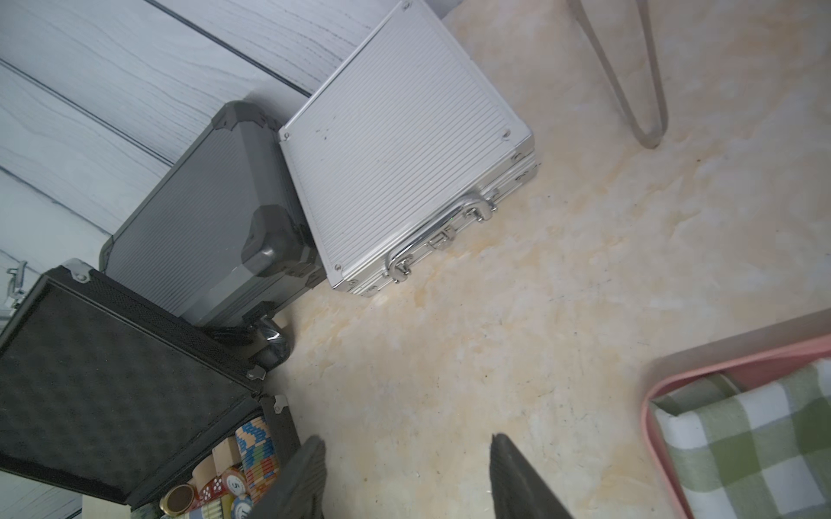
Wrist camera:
what move, relative to the hand itself, reaches the small silver case located at [395, 148]
[inches] A rough figure will do. Shift 1 in left, 2 in up and 9 in forward.
fingertips to the dark-grey ribbed case located at [202, 225], forward component along the approach axis only in inches? A rough figure will do. Around 9 in to go.
The gripper tips — how far from the pink tray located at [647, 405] in inches? A rough figure will do. roughly 8 in
gripper has to go left to reach the dark-grey ribbed case located at [202, 225]? yes
